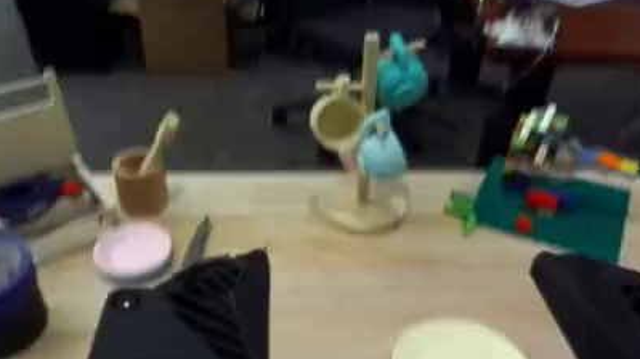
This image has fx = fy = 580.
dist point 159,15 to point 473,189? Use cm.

270.9 cm

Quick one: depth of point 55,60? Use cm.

315.5 cm

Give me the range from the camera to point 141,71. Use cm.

323.5 cm

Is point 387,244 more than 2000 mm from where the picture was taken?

no

